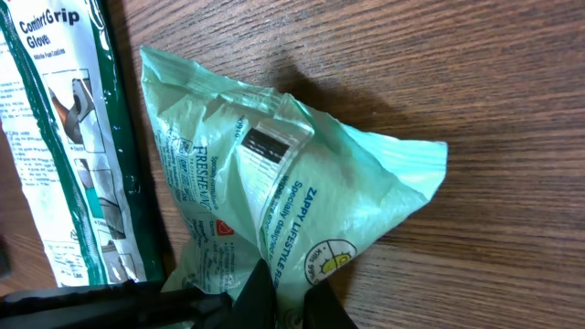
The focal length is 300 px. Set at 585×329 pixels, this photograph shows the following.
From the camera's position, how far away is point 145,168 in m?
0.153

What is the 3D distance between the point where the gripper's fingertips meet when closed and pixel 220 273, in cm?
3.0

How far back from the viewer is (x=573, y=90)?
0.213ft

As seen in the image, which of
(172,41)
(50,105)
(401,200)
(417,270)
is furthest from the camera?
(50,105)

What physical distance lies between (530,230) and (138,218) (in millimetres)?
162

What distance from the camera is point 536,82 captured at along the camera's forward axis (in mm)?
68

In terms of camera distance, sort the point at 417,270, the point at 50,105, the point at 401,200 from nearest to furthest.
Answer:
the point at 401,200
the point at 417,270
the point at 50,105

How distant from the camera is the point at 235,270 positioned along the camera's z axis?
10.6cm

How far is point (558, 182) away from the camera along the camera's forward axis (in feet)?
0.234

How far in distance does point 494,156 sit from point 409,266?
0.143ft

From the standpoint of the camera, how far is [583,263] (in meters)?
0.074

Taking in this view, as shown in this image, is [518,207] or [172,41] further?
[172,41]

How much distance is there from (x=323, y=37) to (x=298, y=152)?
0.131 ft

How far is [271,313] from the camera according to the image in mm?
67

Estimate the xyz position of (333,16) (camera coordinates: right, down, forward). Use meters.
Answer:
(0.013, -0.043, 0.085)

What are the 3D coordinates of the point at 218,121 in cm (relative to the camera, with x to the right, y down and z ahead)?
(-1.9, -1.2, 8.0)

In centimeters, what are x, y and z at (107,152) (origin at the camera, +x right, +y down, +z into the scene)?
(-8.7, -0.6, 14.1)

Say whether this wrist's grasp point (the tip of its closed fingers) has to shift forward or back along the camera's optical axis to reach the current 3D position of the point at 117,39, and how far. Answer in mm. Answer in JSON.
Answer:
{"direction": "forward", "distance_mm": 39}

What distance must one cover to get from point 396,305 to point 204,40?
0.391 feet

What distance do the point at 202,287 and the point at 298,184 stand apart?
0.240 ft

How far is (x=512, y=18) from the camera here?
6.6 centimetres

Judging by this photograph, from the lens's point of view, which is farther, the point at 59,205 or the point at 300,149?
the point at 59,205

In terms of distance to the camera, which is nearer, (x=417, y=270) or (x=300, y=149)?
(x=300, y=149)

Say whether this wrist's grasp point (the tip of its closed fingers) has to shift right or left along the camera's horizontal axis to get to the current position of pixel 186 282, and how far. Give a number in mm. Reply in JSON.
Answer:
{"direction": "left", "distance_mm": 41}

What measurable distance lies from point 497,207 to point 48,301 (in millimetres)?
161

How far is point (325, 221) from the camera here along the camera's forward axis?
7.0cm

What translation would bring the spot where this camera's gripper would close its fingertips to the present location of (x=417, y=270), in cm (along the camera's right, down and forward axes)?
(4.2, 0.0, 0.1)
